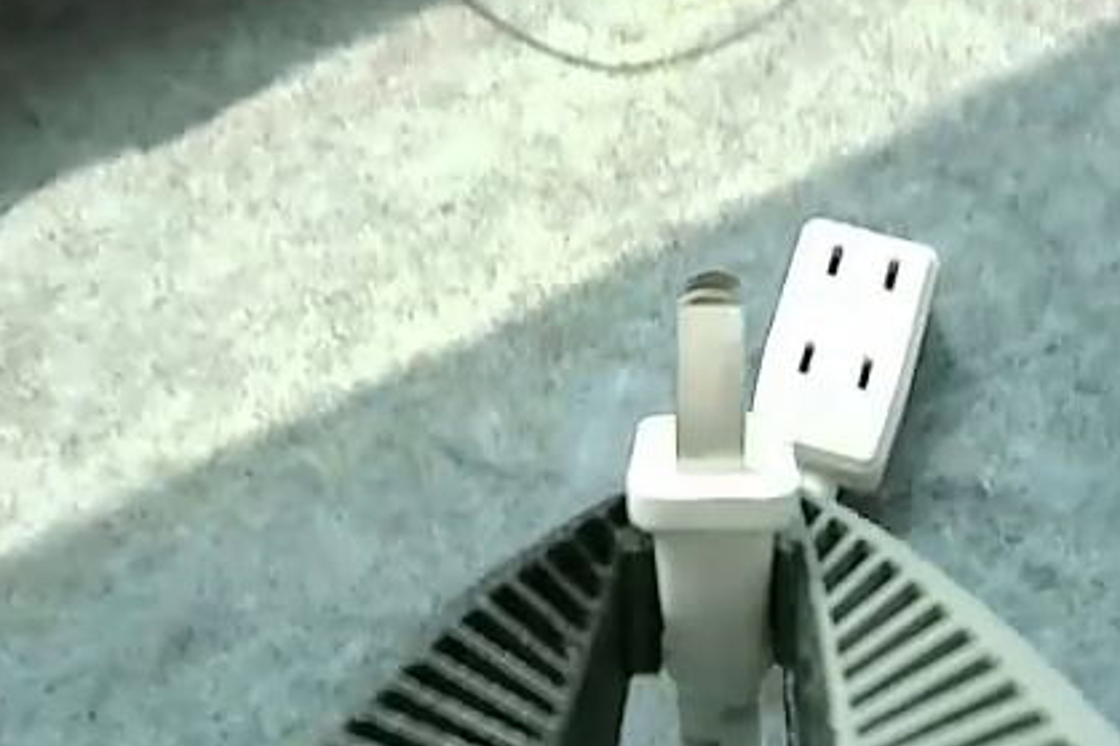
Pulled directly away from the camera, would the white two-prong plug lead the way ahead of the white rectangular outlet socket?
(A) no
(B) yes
A

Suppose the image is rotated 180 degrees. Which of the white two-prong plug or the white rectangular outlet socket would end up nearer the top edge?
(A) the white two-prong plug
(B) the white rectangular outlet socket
A

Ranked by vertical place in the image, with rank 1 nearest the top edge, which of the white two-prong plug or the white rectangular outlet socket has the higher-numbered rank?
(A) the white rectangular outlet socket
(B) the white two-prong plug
B

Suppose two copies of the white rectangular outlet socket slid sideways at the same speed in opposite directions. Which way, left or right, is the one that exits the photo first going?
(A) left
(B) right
B

